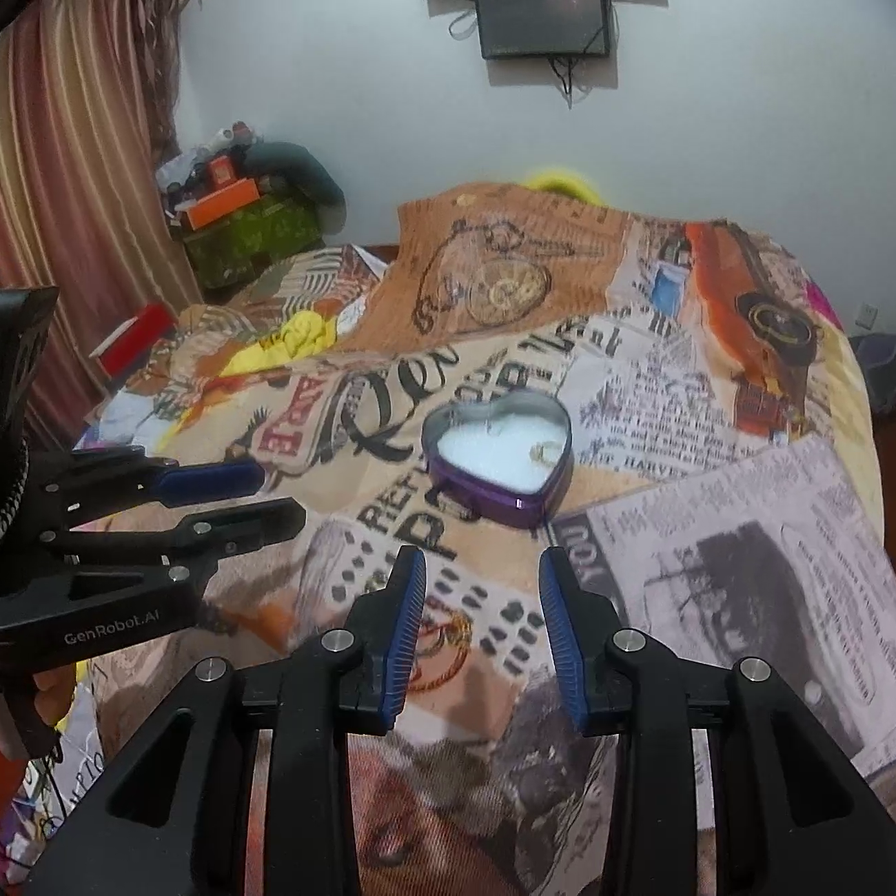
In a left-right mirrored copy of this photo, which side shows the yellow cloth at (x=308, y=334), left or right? right
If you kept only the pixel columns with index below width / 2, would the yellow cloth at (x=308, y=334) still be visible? yes
